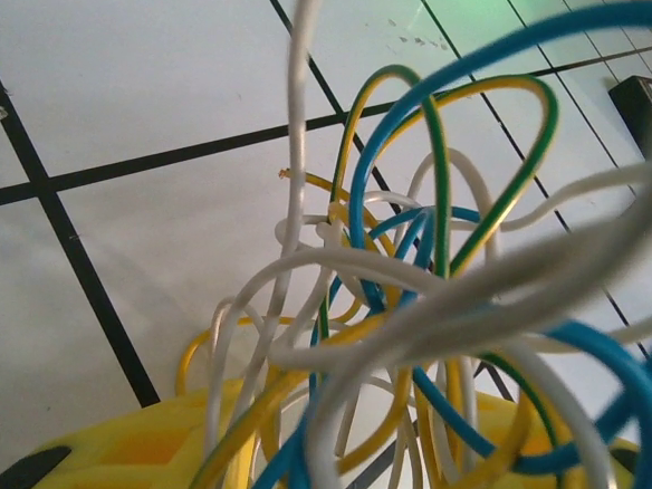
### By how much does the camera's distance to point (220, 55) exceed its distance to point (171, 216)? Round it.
By about 1 inch.

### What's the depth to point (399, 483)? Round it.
5 inches, roughly.

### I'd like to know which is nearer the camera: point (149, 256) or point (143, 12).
Point (149, 256), by the look of it.

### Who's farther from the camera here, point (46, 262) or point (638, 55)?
Farther: point (638, 55)

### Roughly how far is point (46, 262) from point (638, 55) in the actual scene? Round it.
My estimate is 20 inches.

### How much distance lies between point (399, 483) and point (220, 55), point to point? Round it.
Best guess: 5 inches.

